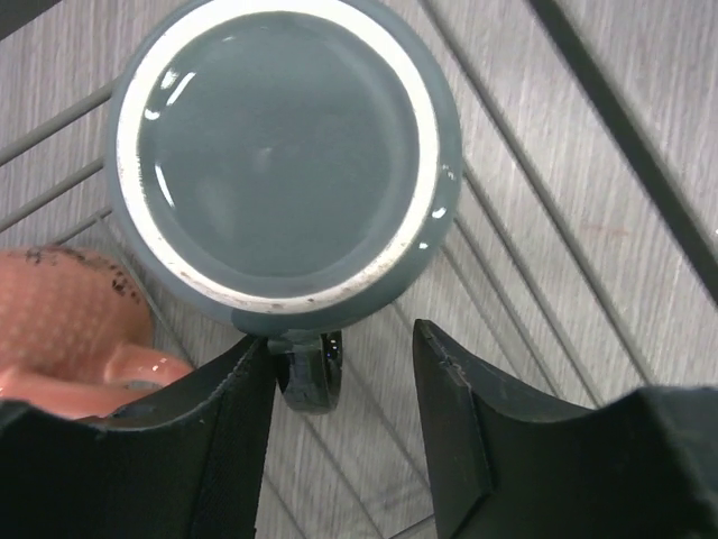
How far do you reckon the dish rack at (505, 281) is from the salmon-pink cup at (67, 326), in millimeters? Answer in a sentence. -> distance from the dish rack at (505, 281) to the salmon-pink cup at (67, 326) is roughly 177 mm
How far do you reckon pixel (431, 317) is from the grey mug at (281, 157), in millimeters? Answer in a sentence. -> distance from pixel (431, 317) to the grey mug at (281, 157) is roughly 131 mm
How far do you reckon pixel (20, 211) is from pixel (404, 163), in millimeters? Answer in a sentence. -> distance from pixel (20, 211) to pixel (404, 163) is roughly 204 mm
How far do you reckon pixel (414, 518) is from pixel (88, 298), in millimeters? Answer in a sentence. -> distance from pixel (414, 518) to pixel (88, 298) is roughly 178 mm
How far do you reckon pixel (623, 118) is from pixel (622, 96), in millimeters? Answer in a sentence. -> distance from pixel (623, 118) to pixel (622, 96) is roughly 10 mm
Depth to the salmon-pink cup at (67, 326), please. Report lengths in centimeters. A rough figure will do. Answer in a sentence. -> From where the picture was taken, the salmon-pink cup at (67, 326) is about 14 cm away.
